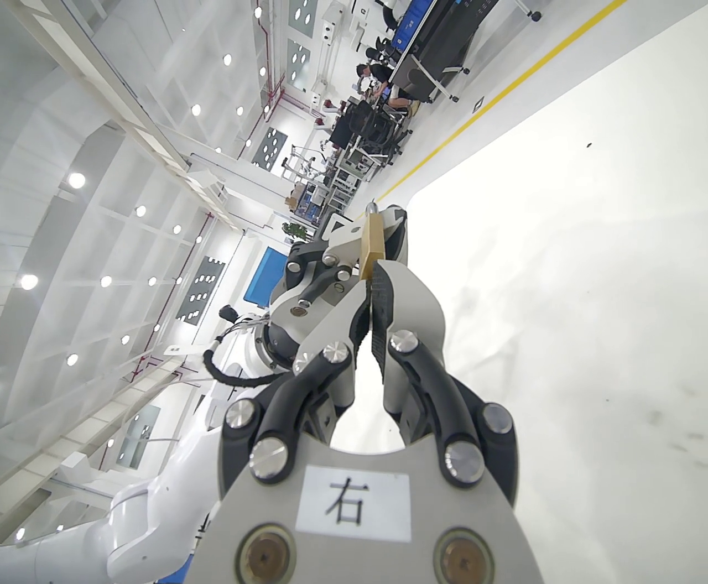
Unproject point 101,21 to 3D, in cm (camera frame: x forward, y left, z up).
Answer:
(202.9, 238.8, 236.3)

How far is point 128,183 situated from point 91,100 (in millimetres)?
1286

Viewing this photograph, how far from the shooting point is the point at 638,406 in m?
0.14

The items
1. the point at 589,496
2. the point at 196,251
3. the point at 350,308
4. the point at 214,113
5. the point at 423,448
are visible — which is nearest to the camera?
the point at 423,448

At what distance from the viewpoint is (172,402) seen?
5.02 metres

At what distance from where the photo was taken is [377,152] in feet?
14.41

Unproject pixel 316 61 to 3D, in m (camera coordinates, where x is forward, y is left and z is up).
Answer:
(5.239, 0.901, 4.485)

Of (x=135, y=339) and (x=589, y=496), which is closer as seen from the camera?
(x=589, y=496)

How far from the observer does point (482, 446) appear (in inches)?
2.51

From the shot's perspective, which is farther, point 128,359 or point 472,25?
point 128,359

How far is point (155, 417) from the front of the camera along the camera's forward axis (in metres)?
4.85

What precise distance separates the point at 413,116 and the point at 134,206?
14.720ft

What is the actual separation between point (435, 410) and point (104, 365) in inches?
246.49

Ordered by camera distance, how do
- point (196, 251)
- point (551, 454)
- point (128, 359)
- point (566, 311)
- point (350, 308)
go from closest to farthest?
point (350, 308), point (551, 454), point (566, 311), point (128, 359), point (196, 251)

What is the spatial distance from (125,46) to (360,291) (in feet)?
13.38

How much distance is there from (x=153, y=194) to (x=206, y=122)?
1.49 metres

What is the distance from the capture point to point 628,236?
0.559 ft

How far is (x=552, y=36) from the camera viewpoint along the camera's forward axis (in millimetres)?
1536

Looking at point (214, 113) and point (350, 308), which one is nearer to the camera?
point (350, 308)

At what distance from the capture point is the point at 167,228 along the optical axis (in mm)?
4717

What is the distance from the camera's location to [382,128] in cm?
411.0

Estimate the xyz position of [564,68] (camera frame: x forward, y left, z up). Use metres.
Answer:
(1.362, -1.115, 1.160)

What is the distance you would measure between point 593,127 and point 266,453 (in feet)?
1.09
